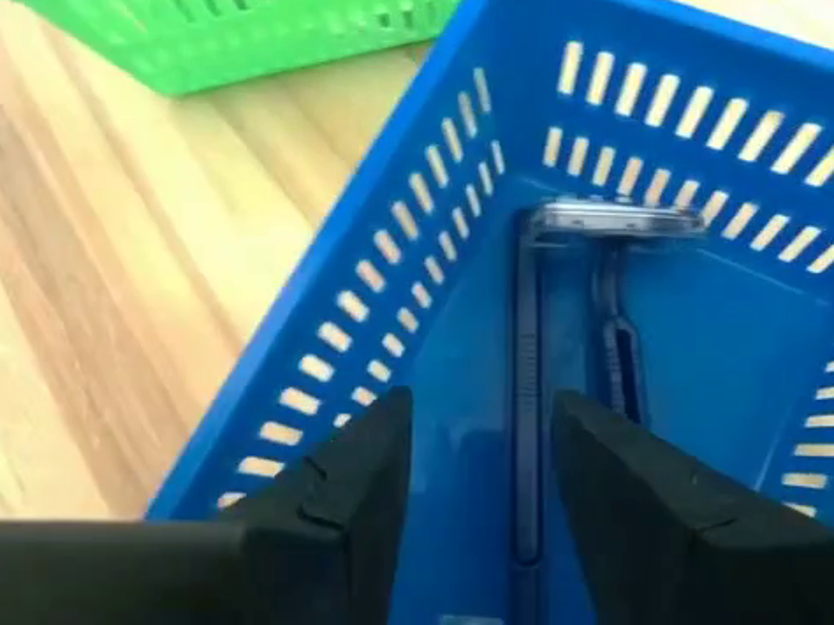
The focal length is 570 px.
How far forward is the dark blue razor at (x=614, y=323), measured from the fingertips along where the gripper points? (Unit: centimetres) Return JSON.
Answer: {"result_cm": 3.2}
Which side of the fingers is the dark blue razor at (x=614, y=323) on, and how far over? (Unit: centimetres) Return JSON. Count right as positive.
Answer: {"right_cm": 3.1}
